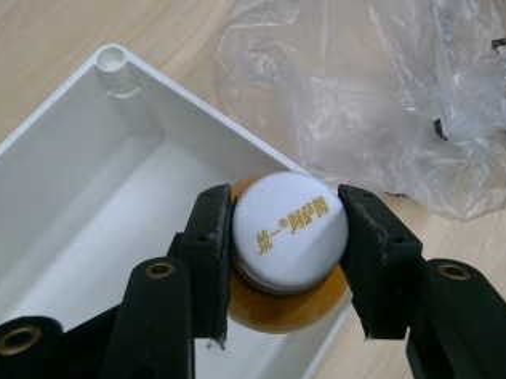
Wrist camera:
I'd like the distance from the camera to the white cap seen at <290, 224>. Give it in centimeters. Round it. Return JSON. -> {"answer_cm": 9}
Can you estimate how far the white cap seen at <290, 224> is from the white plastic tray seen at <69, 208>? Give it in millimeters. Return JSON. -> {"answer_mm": 213}
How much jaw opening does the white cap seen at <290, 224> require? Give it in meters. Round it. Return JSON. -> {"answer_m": 0.03}
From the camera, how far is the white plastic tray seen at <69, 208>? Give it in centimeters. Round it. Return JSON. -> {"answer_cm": 25}
